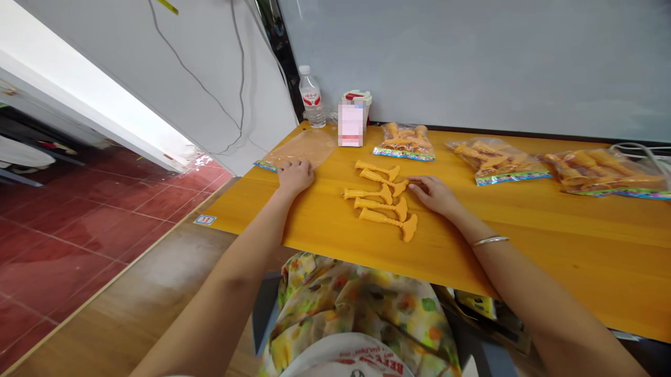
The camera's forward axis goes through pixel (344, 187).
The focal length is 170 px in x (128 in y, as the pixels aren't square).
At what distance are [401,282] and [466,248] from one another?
0.644 ft

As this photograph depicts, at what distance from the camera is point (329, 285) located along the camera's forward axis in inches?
16.65

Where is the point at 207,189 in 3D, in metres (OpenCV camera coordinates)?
(-1.341, 0.022, 1.613)

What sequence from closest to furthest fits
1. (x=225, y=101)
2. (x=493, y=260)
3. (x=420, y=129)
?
(x=493, y=260) < (x=420, y=129) < (x=225, y=101)

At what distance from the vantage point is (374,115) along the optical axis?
0.599 metres

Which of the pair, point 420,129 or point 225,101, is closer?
point 420,129

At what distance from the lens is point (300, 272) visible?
52.6 centimetres

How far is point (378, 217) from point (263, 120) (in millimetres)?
766

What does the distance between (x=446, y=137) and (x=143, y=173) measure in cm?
271.2

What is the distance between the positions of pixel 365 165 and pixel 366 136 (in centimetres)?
19.8

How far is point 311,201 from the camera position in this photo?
39.1cm

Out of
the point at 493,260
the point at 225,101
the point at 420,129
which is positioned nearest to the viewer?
the point at 493,260

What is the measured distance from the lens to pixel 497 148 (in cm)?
43.0

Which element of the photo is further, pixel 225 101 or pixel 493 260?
pixel 225 101

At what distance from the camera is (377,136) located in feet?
1.833

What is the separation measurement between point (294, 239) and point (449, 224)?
0.318m

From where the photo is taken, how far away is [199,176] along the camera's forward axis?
174.0 centimetres

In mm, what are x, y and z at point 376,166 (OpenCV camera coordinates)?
(83, -73, 443)

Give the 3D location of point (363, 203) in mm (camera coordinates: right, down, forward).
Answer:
(39, 46, 354)

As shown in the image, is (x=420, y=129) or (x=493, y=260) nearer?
(x=493, y=260)

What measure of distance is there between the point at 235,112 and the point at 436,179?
2.691ft

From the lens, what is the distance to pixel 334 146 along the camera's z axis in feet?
1.762

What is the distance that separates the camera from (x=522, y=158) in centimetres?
40.4
